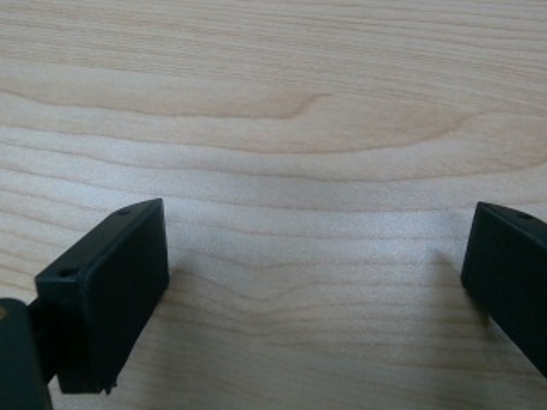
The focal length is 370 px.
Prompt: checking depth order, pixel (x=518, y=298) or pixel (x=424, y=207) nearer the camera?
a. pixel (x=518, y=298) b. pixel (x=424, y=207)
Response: a. pixel (x=518, y=298)

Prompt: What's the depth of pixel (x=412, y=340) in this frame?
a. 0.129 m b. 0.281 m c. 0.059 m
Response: a. 0.129 m

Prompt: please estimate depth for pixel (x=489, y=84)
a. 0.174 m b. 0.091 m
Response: a. 0.174 m

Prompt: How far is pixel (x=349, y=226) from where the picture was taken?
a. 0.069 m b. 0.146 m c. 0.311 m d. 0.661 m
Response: b. 0.146 m

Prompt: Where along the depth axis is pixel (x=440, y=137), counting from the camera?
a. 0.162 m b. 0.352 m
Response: a. 0.162 m

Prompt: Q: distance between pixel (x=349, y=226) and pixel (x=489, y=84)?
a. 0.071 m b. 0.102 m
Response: b. 0.102 m

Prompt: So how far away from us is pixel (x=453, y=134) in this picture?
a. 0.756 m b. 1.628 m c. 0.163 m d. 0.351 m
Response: c. 0.163 m

